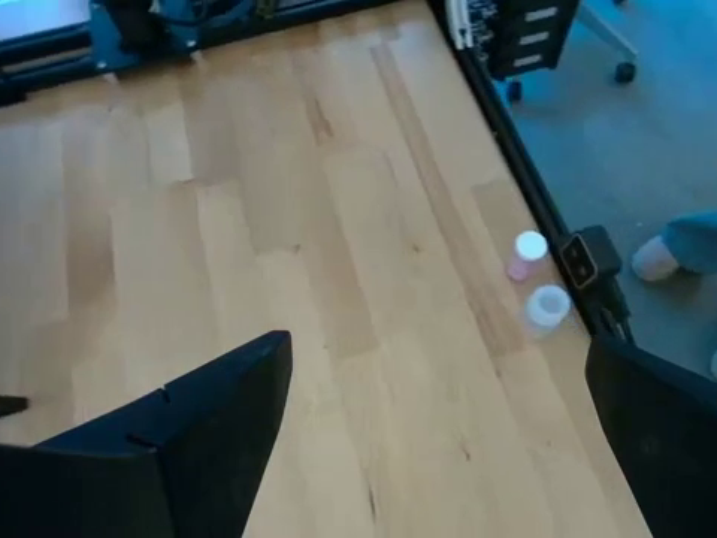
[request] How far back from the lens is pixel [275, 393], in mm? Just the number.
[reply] 97
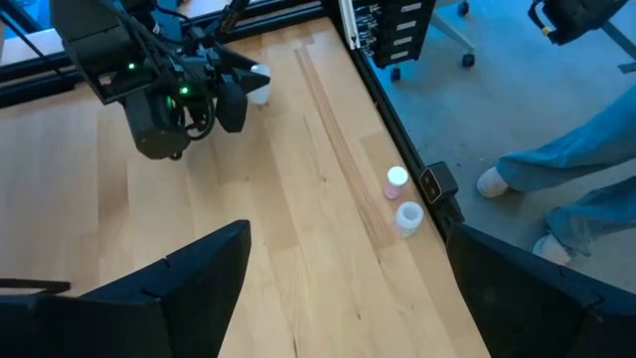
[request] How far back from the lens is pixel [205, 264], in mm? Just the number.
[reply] 75
